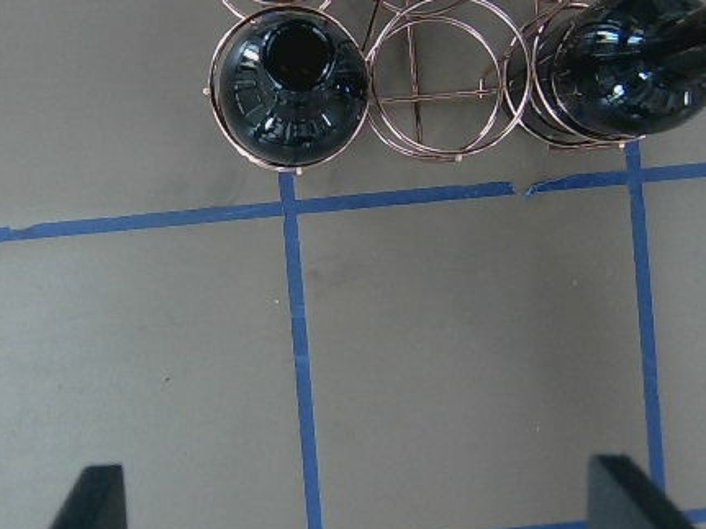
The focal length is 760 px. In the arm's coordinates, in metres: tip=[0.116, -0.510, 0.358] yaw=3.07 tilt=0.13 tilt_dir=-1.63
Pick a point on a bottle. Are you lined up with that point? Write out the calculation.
Bottle: pixel (639, 61)
Spot straight below the gripper: (316, 301)
Error right in the image: about 0.144 m
Error up in the image: about 0.124 m
Image right, in the arm's axes = (cos(yaw), sin(yaw)) = (cos(3.07), sin(3.07)) = (-0.997, 0.072)
Image up, in the arm's axes = (-sin(yaw), cos(yaw)) = (-0.072, -0.997)
Move = error right * image right + error up * image up = 0.144 * (-0.997, 0.072) + 0.124 * (-0.072, -0.997) = (-0.152, -0.113) m
Target = tip + move = (0.116, -0.510) + (-0.152, -0.113) = (-0.036, -0.623) m
Distance to move = sqrt((-0.152)^2 + (-0.113)^2) = 0.189 m
Lined up (within 0.02 m)? 0.189 >= 0.02, so no
